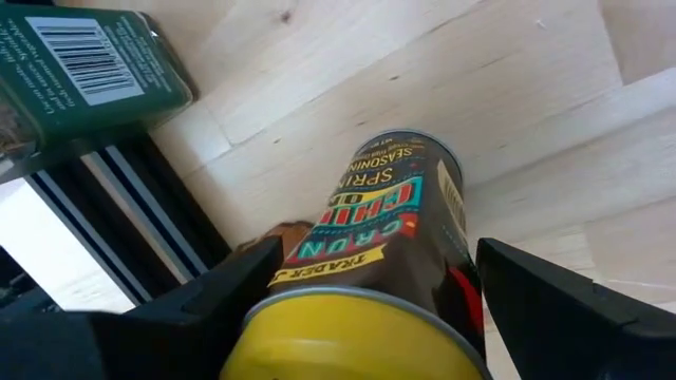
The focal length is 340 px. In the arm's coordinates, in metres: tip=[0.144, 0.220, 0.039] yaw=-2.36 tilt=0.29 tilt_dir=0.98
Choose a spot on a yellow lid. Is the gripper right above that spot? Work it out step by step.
Yellow lid: at (354, 338)
Spot straight below the gripper: (395, 195)
Offset right in the image ≈ 0.008 m, after correcting for the viewing angle (in raw pixels, the point is left of the landing spot)
Offset up in the image ≈ 0.018 m, after correcting for the viewing angle (in raw pixels, the point is below the landing spot)
Image right, in the arm's axes = (cos(yaw), sin(yaw)) = (cos(-2.36), sin(-2.36)) = (-0.710, -0.704)
Image up, in the arm's axes = (-sin(yaw), cos(yaw)) = (0.704, -0.710)
Move = offset right × image right + offset up × image up = 0.008 × (-0.710, -0.704) + 0.018 × (0.704, -0.710) = (0.007, -0.018) m
Target = tip + move = (0.144, 0.220) + (0.007, -0.018) = (0.151, 0.202) m
Distance to move = √(0.007² + (-0.018)²) = 0.019 m
Lined up (within 0.02 m)? 0.019 < 0.02, so yes
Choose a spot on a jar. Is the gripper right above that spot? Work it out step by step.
Jar: at (377, 253)
Spot straight below the gripper: (395, 195)
Offset right in the image ≈ 0.007 m, after correcting for the viewing angle (in raw pixels, the point is left of the landing spot)
Offset up in the image ≈ 0.021 m, after correcting for the viewing angle (in raw pixels, the point is below the landing spot)
Image right, in the arm's axes = (cos(yaw), sin(yaw)) = (cos(-2.36), sin(-2.36)) = (-0.710, -0.704)
Image up, in the arm's axes = (-sin(yaw), cos(yaw)) = (0.704, -0.710)
Move = offset right × image right + offset up × image up = 0.007 × (-0.710, -0.704) + 0.021 × (0.704, -0.710) = (0.010, -0.020) m
Target = tip + move = (0.144, 0.220) + (0.010, -0.020) = (0.154, 0.200) m
Distance to move = √(0.010² + (-0.020)²) = 0.022 m
Lined up (within 0.02 m)? 0.022 ≥ 0.02, so no
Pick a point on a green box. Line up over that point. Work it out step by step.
Green box: at (86, 73)
Spot straight below the gripper: (395, 195)
Offset right in the image ≈ -0.096 m
Offset up in the image ≈ 0.053 m
Image right, in the arm's axes = (cos(yaw), sin(yaw)) = (cos(-2.36), sin(-2.36)) = (-0.710, -0.704)
Image up, in the arm's axes = (-sin(yaw), cos(yaw)) = (0.704, -0.710)
Move = offset right × image right + offset up × image up = -0.096 × (-0.710, -0.704) + 0.053 × (0.704, -0.710) = (0.105, 0.030) m
Target = tip + move = (0.144, 0.220) + (0.105, 0.030) = (0.249, 0.250) m
Distance to move = √(0.105² + 0.030²) = 0.109 m
Lined up to begin with (within 0.02 m)? 0.109 ≥ 0.02, so no
